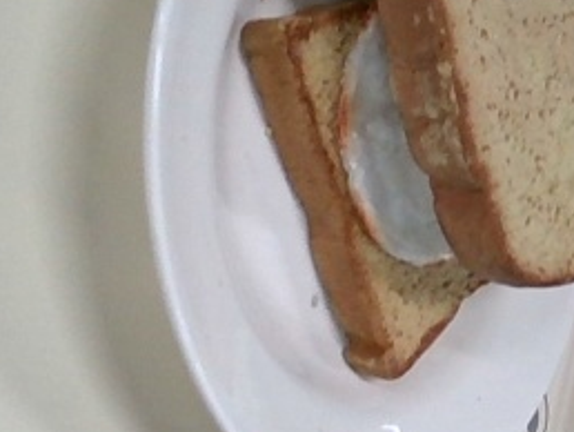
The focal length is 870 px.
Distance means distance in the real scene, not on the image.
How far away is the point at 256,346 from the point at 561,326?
6.57 inches

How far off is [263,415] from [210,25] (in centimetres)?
9.8

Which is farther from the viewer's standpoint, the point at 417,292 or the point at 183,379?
the point at 417,292

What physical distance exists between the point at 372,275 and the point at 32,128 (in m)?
0.11

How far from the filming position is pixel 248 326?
9.24 inches

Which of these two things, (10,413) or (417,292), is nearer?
(10,413)

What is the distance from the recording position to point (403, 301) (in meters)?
0.27

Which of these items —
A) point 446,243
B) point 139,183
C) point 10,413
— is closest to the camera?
point 10,413

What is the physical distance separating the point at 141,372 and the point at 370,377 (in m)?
0.09

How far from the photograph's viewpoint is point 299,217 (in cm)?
26.5

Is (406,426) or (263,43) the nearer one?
(263,43)

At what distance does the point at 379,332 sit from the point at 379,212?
0.125ft

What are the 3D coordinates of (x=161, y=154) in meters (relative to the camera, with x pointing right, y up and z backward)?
(-0.026, 0.013, -0.188)

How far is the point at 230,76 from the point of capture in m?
0.24

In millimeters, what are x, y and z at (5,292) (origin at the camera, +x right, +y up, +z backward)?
(-59, -16, -196)

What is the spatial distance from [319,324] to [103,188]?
89 mm

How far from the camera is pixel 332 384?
0.878 feet

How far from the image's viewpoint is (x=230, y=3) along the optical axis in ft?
0.76

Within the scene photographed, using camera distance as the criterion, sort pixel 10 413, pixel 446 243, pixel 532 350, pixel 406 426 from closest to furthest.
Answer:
pixel 10 413 → pixel 446 243 → pixel 406 426 → pixel 532 350

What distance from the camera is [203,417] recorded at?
0.785ft

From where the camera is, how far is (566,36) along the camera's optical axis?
25.0cm

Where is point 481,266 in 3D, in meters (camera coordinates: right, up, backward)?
(0.055, -0.014, -0.240)

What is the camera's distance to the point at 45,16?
200mm
